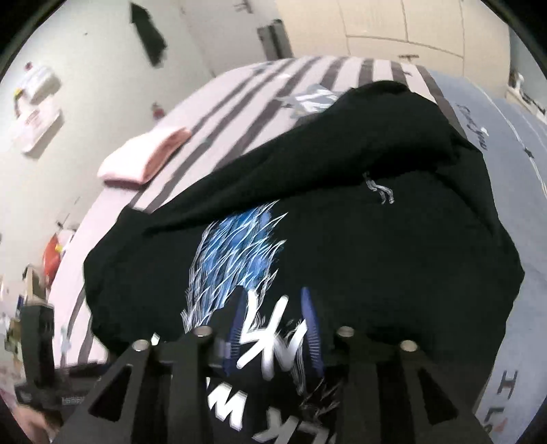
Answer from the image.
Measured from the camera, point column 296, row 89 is 41.1 cm away.
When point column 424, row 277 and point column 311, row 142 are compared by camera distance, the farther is point column 311, row 142.
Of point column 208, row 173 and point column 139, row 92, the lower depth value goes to point column 208, row 173.
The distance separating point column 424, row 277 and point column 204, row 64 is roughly 256.3 cm.
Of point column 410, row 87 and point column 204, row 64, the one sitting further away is point column 204, row 64.
